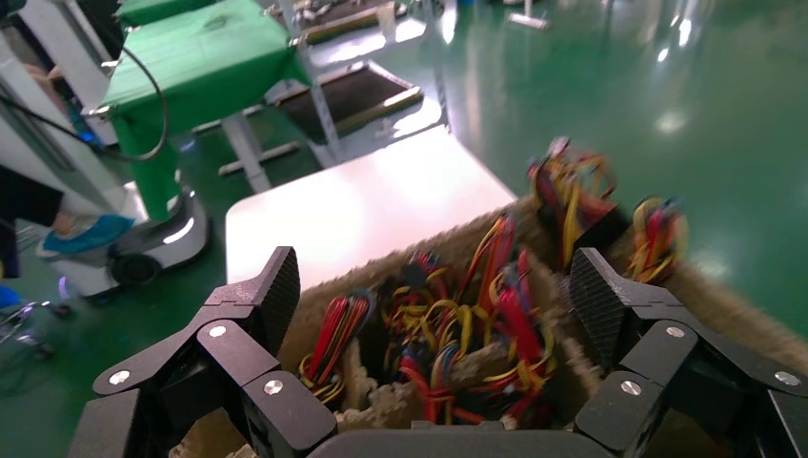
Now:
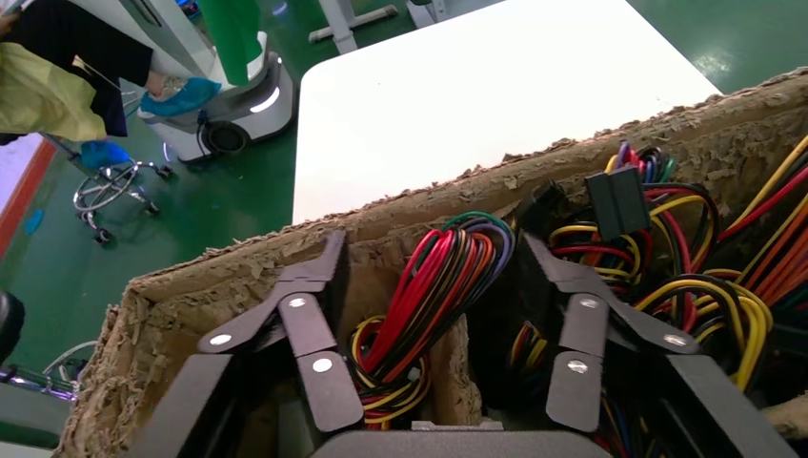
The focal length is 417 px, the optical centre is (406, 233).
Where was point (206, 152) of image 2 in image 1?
[113, 284]
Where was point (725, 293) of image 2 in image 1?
[456, 306]
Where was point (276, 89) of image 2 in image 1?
[190, 219]
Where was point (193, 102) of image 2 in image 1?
[104, 238]
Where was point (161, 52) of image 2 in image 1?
[72, 193]
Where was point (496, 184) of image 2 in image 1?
[364, 275]
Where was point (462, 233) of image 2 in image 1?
[351, 297]
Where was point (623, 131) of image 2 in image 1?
[419, 244]
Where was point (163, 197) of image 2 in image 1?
[57, 337]
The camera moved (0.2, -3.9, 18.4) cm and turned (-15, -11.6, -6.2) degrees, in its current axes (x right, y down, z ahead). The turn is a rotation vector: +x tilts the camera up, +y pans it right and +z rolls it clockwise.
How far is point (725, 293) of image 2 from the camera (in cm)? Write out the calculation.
Match in image 1: (456, 306)
Lens distortion: small
With the camera's turn undone = (456, 306) rotated by (15, 11.6, 6.2) degrees = (541, 206)
Disparity in x = 541 - 725 = -184 px
Pixels from centre = 541 - 406 = 135 px
Depth = (focal length × move right - pixels from centre × move ahead) / disparity = (417 × 0.2 - 135 × 18.4) / (-184) = (83.4 - 2484) / (-184) = -2400.6 / (-184) = 13.0 cm
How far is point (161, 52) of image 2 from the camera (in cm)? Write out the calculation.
Match in image 1: (72, 193)
Lens distortion: small
With the camera's turn undone = (72, 193) rotated by (15, 11.6, 6.2) degrees = (187, 60)
Disparity in x = 187 - 161 = 26 px
Pixels from centre = 187 - 406 = -219 px
Depth = (focal length × move right - pixels from centre × move ahead) / disparity = (417 × 0.2 - (-219) × 18.4) / 26 = (83.4 - (-4029.6)) / 26 = 4113 / 26 = 158.2 cm
